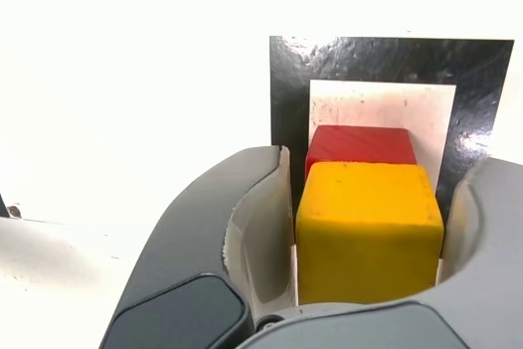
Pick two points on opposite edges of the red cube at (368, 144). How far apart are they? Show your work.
True size ≈ 4.3 cm
Endpoints: (309, 148), (412, 142)
Size in pixels = sqrt((412 - 309)^2 + (148 - 142)^2) = 103 px
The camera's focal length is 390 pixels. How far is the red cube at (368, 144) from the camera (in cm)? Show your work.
Depth = focal length * true size / size in pixels = 390 * 4.3 / 103 = 16.3 cm
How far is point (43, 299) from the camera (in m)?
0.274
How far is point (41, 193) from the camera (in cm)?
22.9
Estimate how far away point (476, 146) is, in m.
0.171
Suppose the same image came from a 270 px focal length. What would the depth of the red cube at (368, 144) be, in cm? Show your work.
Depth = focal length * true size / size in pixels = 270 * 4.3 / 103 = 11.3 cm
